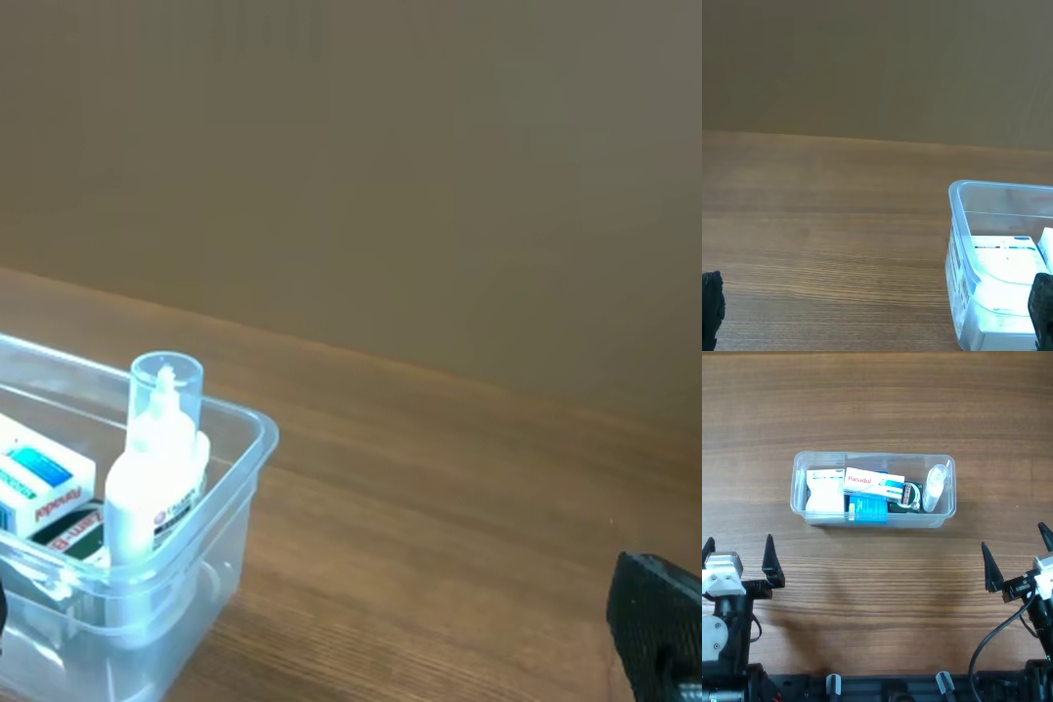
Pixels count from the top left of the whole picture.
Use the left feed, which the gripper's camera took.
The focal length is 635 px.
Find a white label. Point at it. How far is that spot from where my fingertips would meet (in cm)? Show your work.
Where the fingertips would meet: pixel (321, 580), depth ≈ 9.5 cm
White label: pixel (158, 468), depth ≈ 27.1 cm
Forward = object depth − fingertip depth = 27.1 − 9.5 = 17.6 cm
Right of the fingertips ≈ -7.0 cm
Down from the fingertips ≈ 1.7 cm
Total distance = √(forward² + right² + down²) = √(17.6² + (-7.0)² + 1.7²) = 19.0 cm
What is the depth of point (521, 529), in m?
0.421
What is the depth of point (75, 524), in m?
0.327
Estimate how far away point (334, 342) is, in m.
0.657
